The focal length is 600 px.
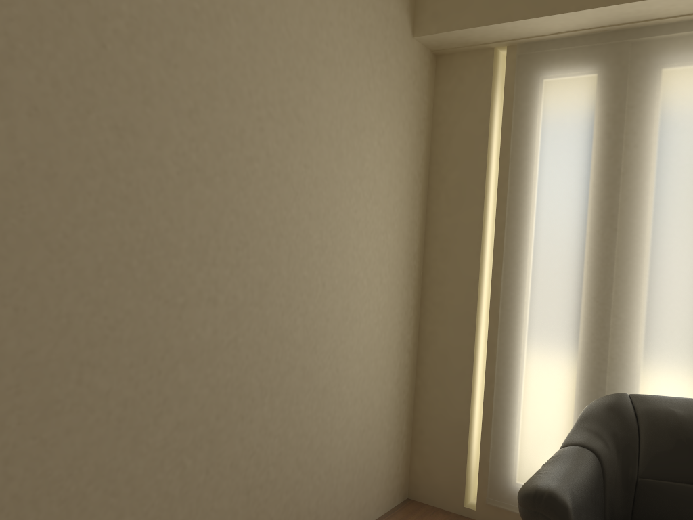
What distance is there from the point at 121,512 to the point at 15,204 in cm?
100

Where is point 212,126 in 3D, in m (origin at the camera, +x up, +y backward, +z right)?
(0.46, -2.08, -0.47)

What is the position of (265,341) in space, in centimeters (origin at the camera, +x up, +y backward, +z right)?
(-32, -238, -32)

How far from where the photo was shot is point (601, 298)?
2.95 metres

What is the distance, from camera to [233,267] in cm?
221

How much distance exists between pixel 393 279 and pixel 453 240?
1.48ft

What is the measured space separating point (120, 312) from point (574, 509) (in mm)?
1645

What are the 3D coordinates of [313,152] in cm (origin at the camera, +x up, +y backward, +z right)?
(46, -257, -14)

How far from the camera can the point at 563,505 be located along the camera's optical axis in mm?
2054

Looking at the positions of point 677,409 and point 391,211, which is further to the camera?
point 391,211

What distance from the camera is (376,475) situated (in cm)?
320

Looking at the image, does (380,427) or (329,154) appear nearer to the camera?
(329,154)

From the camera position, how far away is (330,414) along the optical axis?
9.19ft

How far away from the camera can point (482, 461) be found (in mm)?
3286

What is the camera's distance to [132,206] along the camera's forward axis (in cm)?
183

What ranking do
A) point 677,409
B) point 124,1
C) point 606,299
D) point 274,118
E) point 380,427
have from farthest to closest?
point 380,427 → point 606,299 → point 677,409 → point 274,118 → point 124,1

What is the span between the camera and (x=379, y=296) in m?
3.12

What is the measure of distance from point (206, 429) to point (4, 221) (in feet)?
3.32

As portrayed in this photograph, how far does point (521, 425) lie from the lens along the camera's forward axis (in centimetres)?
315

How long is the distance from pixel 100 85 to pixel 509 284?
2.26 meters

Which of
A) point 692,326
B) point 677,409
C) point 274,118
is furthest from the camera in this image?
point 692,326

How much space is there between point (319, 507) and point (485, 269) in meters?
1.55

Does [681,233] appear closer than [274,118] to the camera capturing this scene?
No
